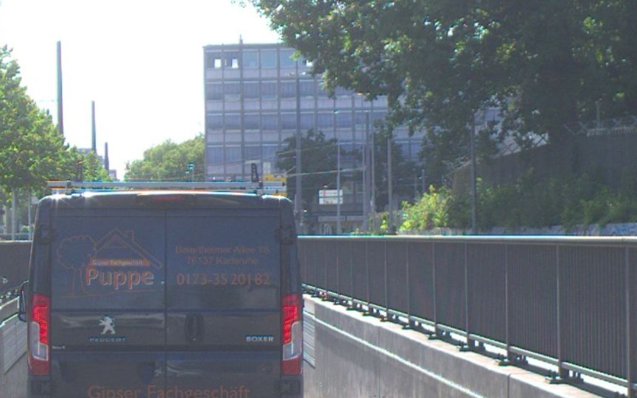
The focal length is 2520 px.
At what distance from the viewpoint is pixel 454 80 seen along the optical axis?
2728 inches

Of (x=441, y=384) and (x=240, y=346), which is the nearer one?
(x=240, y=346)

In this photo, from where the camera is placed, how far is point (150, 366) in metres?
17.7

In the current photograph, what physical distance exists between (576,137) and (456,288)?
4450 cm

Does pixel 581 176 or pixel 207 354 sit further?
pixel 581 176

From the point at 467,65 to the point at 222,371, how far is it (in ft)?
170

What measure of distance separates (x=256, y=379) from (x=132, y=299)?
1.04 m

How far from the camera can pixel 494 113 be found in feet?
226

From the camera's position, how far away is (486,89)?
6939cm

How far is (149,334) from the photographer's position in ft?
58.3

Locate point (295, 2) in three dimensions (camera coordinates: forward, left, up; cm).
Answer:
(8024, 74, 619)

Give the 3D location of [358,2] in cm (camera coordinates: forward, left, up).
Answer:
(7917, -124, 609)

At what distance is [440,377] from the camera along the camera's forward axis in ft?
80.5

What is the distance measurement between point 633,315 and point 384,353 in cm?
1524

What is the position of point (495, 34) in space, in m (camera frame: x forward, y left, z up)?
(74.90, -5.21, 4.80)

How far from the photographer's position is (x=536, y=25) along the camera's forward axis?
72775mm

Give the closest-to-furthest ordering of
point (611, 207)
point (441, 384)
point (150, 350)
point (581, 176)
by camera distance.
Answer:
1. point (150, 350)
2. point (441, 384)
3. point (611, 207)
4. point (581, 176)

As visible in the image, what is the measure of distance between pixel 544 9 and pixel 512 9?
110 centimetres

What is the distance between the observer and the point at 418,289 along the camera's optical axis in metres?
28.9

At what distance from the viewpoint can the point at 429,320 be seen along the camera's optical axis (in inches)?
1085

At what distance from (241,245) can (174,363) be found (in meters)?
0.96

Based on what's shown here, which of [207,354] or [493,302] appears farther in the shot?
[493,302]

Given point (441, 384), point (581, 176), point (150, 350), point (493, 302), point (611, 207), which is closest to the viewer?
point (150, 350)
